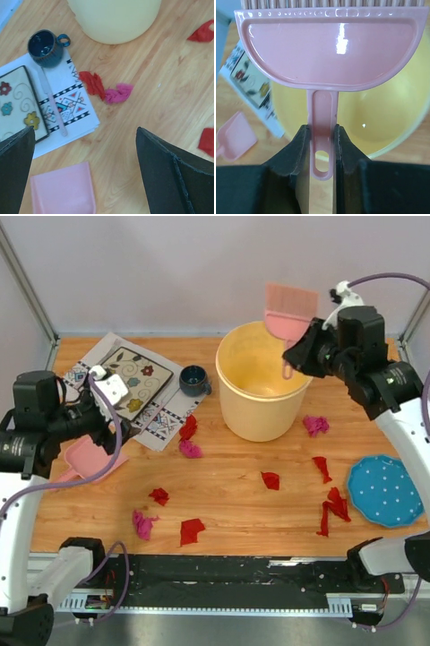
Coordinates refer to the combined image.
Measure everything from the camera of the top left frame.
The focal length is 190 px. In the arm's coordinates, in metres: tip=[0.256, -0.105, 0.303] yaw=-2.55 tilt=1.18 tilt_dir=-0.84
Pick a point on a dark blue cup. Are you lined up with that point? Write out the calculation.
Dark blue cup: at (46, 44)
Where the gripper would land if lowered straight down: (127, 150)
Gap right in the picture ≈ -0.188 m
Gap up in the picture ≈ 0.266 m
Picture right, in the arm's axes = (cos(yaw), sin(yaw)) = (cos(-2.55), sin(-2.55)) = (-0.830, -0.558)
Picture up, in the arm's axes = (-sin(yaw), cos(yaw)) = (0.558, -0.830)
Move = gap right × picture right + gap up × picture up = -0.188 × (-0.830, -0.558) + 0.266 × (0.558, -0.830) = (0.304, -0.116) m
Target = tip + move = (0.256, -0.105) + (0.304, -0.116) = (0.560, -0.221) m
Length of the move = √(0.304² + (-0.116)²) = 0.325 m
Lined up (within 0.02 m)? 0.325 ≥ 0.02, so no
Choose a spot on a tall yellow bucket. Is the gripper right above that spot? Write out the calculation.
Tall yellow bucket: at (115, 18)
Where the gripper would land if lowered straight down: (127, 150)
Gap right in the picture ≈ 0.001 m
Gap up in the picture ≈ 0.242 m
Picture right, in the arm's axes = (cos(yaw), sin(yaw)) = (cos(-2.55), sin(-2.55)) = (-0.830, -0.558)
Picture up, in the arm's axes = (-sin(yaw), cos(yaw)) = (0.558, -0.830)
Move = gap right × picture right + gap up × picture up = 0.001 × (-0.830, -0.558) + 0.242 × (0.558, -0.830) = (0.134, -0.201) m
Target = tip + move = (0.256, -0.105) + (0.134, -0.201) = (0.390, -0.306) m
Length of the move = √(0.134² + (-0.201)²) = 0.242 m
Lined up (within 0.02 m)? 0.242 ≥ 0.02, so no
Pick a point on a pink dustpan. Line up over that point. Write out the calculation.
Pink dustpan: at (62, 194)
Where the gripper would land if lowered straight down: (127, 150)
Gap right in the picture ≈ -0.145 m
Gap up in the picture ≈ -0.095 m
Picture right, in the arm's axes = (cos(yaw), sin(yaw)) = (cos(-2.55), sin(-2.55)) = (-0.830, -0.558)
Picture up, in the arm's axes = (-sin(yaw), cos(yaw)) = (0.558, -0.830)
Move = gap right × picture right + gap up × picture up = -0.145 × (-0.830, -0.558) + (-0.095) × (0.558, -0.830) = (0.067, 0.160) m
Target = tip + move = (0.256, -0.105) + (0.067, 0.160) = (0.323, 0.055) m
Length of the move = √(0.067² + 0.160²) = 0.173 m
Lined up already (within 0.02 m)? 0.173 ≥ 0.02, so no
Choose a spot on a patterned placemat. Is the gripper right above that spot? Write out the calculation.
Patterned placemat: at (72, 102)
Where the gripper would land if lowered straight down: (127, 150)
Gap right in the picture ≈ -0.126 m
Gap up in the picture ≈ 0.115 m
Picture right, in the arm's axes = (cos(yaw), sin(yaw)) = (cos(-2.55), sin(-2.55)) = (-0.830, -0.558)
Picture up, in the arm's axes = (-sin(yaw), cos(yaw)) = (0.558, -0.830)
Move = gap right × picture right + gap up × picture up = -0.126 × (-0.830, -0.558) + 0.115 × (0.558, -0.830) = (0.169, -0.025) m
Target = tip + move = (0.256, -0.105) + (0.169, -0.025) = (0.425, -0.130) m
Length of the move = √(0.169² + (-0.025)²) = 0.171 m
Lined up (within 0.02 m)? 0.171 ≥ 0.02, so no
